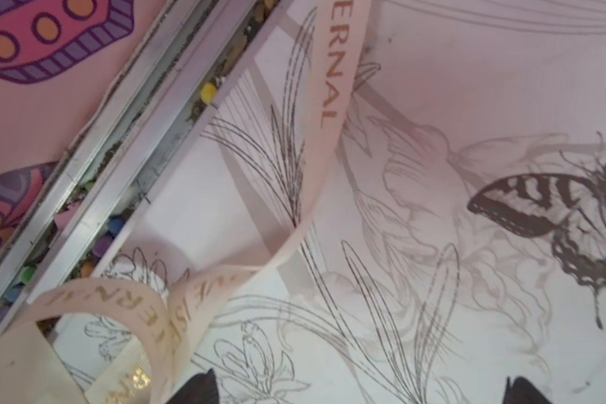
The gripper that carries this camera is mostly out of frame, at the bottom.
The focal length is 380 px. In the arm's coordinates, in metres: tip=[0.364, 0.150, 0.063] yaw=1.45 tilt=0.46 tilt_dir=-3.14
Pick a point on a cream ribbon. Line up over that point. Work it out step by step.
Cream ribbon: at (341, 28)
Going straight down, the gripper lands at: (362, 319)
Error right in the image ≈ -0.008 m
Error up in the image ≈ 0.104 m
Image right, in the arm's axes = (cos(yaw), sin(yaw)) = (cos(1.45), sin(1.45)) = (0.121, 0.993)
Image up, in the arm's axes = (-sin(yaw), cos(yaw)) = (-0.993, 0.121)
Move = error right * image right + error up * image up = -0.008 * (0.121, 0.993) + 0.104 * (-0.993, 0.121) = (-0.104, 0.005) m
Goal = tip + move = (0.364, 0.150) + (-0.104, 0.005) = (0.260, 0.155) m
Distance to move = sqrt((-0.104)^2 + 0.005^2) = 0.104 m
Lined up before moving (within 0.02 m)? 0.104 >= 0.02, so no
